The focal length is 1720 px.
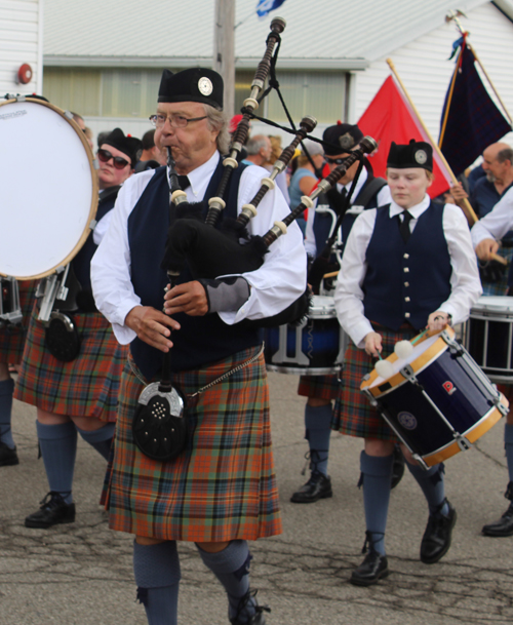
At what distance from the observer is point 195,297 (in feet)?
13.8

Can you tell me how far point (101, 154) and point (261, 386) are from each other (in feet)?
9.63

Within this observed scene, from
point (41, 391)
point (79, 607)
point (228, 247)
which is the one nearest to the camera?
point (228, 247)

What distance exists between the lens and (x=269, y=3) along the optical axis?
19.9 m

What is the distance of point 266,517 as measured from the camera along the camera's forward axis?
16.1ft

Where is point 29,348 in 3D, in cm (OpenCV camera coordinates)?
(-101, 16, 764)

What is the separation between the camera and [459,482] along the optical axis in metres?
9.09

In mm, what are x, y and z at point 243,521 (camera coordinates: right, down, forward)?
(-36, 584, 4790)

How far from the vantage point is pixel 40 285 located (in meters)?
7.33

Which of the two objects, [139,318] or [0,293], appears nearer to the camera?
[139,318]

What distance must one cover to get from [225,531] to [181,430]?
329mm

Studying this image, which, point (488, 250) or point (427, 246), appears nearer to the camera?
point (427, 246)

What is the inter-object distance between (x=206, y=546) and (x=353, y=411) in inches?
91.6

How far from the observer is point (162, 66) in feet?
106

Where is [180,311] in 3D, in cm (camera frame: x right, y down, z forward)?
(-19, 0, 423)

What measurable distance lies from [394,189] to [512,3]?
27261 mm

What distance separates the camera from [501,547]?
287 inches

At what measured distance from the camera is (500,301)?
817cm

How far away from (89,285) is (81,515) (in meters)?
1.11

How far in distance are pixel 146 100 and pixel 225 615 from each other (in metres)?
27.9

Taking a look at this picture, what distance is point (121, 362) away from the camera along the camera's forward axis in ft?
24.1

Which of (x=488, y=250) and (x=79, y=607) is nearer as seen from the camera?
(x=79, y=607)

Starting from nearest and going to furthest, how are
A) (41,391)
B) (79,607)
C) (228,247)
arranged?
(228,247)
(79,607)
(41,391)
